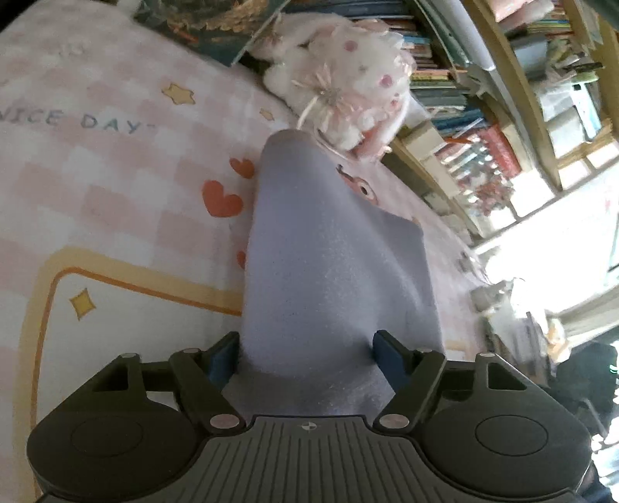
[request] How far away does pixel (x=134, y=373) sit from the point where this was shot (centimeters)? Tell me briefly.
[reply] Depth: 7.4 centimeters.
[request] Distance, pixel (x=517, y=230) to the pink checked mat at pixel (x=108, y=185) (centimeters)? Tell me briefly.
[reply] Around 85.8 centimeters.
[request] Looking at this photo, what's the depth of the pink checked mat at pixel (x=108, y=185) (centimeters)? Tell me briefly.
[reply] That's 14.1 centimeters.
